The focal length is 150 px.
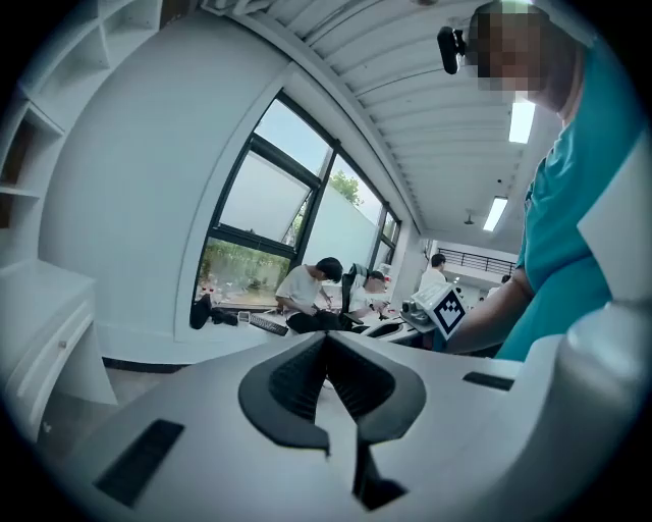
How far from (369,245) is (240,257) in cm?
218.2

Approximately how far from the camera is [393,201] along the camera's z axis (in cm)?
279.3

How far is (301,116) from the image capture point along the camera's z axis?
1320 millimetres

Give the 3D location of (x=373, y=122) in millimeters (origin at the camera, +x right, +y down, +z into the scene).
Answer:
(604, -1681, 1509)

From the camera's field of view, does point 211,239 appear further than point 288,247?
No

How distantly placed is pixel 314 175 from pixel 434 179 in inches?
81.56

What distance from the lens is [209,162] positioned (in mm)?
705

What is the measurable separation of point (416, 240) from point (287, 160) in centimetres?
382.1

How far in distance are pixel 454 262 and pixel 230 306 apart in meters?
7.30

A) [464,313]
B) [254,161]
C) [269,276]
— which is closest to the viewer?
[464,313]

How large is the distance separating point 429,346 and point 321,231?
1760 millimetres

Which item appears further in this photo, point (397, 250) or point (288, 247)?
point (397, 250)

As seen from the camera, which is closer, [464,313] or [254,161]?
[464,313]

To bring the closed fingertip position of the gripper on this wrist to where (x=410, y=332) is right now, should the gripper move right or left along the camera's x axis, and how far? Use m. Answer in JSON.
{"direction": "right", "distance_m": 0.128}

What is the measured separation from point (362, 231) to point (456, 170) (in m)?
1.79

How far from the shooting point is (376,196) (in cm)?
265.1

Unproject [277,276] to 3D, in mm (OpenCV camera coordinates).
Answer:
(-511, 206, 1624)

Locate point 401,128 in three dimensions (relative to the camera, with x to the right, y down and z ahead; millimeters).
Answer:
(953, -1595, 1459)

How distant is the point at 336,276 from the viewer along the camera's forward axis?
1.33 metres

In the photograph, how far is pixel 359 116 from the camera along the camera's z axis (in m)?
1.31

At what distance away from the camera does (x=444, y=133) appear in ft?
4.04

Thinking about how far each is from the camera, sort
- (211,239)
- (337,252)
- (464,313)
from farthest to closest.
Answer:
(337,252)
(211,239)
(464,313)

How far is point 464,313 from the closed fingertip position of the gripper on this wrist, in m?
0.24

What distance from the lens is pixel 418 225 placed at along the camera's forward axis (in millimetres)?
3632

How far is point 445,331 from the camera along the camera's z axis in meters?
0.19

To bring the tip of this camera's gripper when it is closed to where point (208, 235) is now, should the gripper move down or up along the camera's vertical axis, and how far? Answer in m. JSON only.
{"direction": "up", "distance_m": 0.227}

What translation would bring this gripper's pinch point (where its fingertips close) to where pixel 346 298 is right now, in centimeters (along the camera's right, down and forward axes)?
(23.3, 38.8, 153.3)
